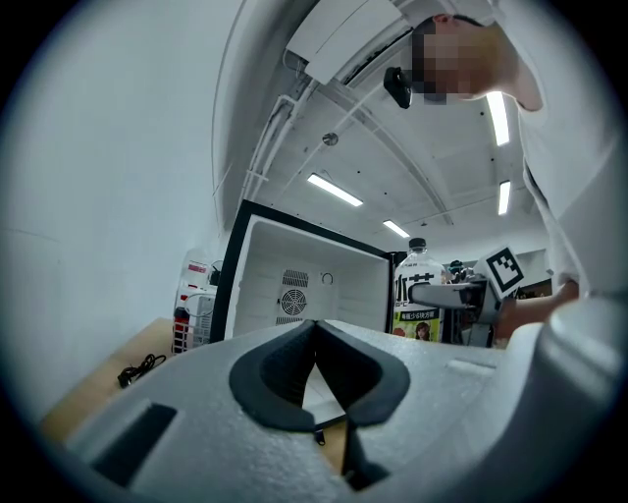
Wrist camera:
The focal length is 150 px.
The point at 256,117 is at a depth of 186.2 centimetres.
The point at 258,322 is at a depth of 39.6 centimetres.
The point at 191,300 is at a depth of 43.0 centimetres.
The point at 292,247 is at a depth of 36.6 centimetres.
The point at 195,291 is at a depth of 132.3 centimetres.
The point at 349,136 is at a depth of 218.4 centimetres.
